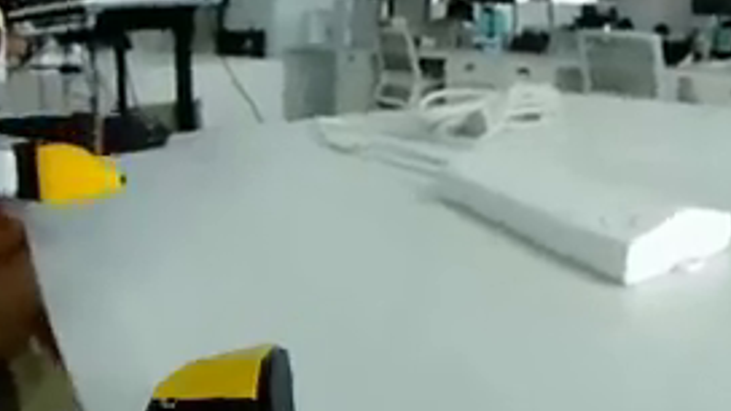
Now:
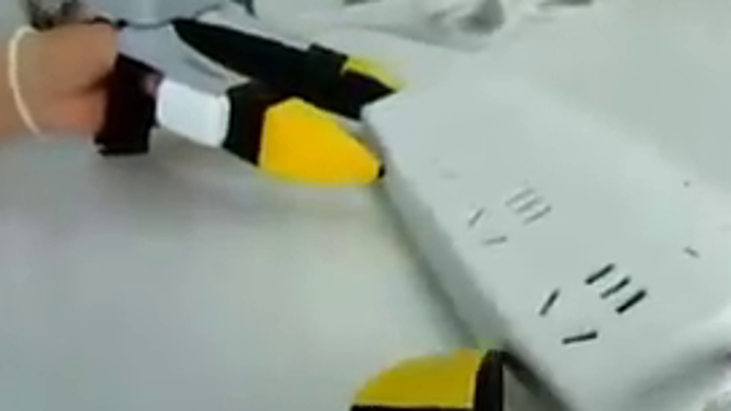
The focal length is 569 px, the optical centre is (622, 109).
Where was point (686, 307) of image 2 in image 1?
[660, 218]
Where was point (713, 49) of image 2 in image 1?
[640, 147]
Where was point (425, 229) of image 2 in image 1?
[516, 216]
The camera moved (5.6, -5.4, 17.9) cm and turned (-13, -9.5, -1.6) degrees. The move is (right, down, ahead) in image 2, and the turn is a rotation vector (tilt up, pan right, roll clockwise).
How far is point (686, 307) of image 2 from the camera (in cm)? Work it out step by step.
In image 1: (660, 218)
Lens distortion: too large to triangulate
Estimated depth ≈ 12.3 cm
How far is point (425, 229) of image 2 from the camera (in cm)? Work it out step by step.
In image 1: (516, 216)
Lens distortion: too large to triangulate
Estimated depth ≈ 17.5 cm
